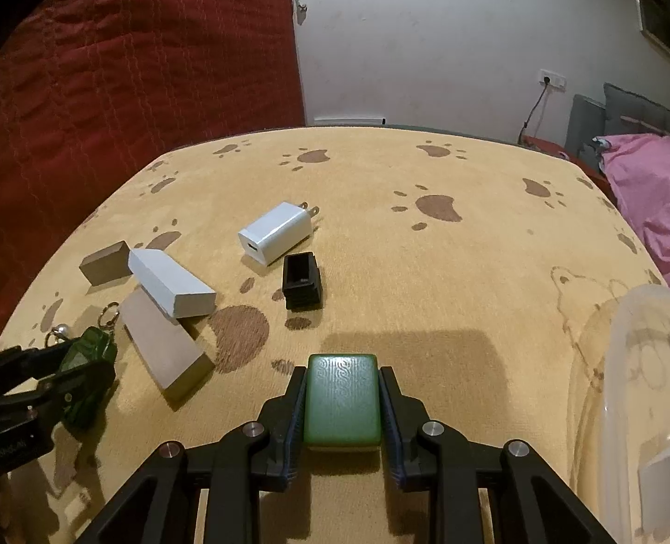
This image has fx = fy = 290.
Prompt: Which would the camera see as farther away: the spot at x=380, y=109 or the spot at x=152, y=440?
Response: spot at x=380, y=109

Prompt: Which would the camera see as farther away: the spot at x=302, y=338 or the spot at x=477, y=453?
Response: spot at x=302, y=338

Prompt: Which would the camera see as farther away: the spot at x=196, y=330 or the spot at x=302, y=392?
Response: spot at x=196, y=330

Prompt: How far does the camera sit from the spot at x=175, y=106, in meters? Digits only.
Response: 0.53

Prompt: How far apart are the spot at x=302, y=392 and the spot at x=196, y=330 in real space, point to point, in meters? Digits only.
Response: 0.09

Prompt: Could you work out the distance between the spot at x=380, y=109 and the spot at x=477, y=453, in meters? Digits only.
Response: 1.65

